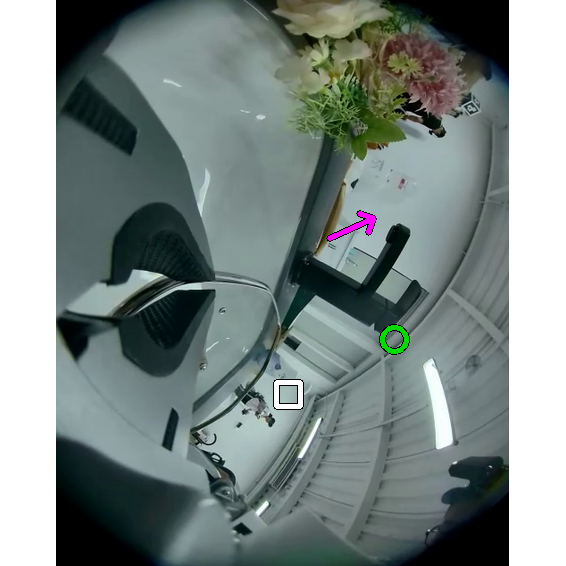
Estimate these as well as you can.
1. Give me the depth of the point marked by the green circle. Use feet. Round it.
about 8 ft
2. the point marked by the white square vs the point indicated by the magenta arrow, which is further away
the point marked by the white square
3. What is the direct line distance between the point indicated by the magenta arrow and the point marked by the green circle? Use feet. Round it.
about 8 ft
